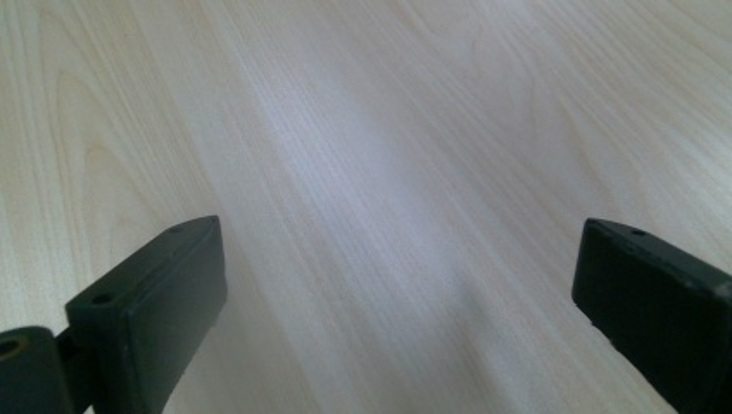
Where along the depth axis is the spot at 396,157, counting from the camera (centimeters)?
15.7 cm.

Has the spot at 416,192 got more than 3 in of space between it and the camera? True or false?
True.

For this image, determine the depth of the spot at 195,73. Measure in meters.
0.169 m.

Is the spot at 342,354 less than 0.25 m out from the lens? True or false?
True.

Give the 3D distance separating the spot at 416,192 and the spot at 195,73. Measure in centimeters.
11.3 cm.

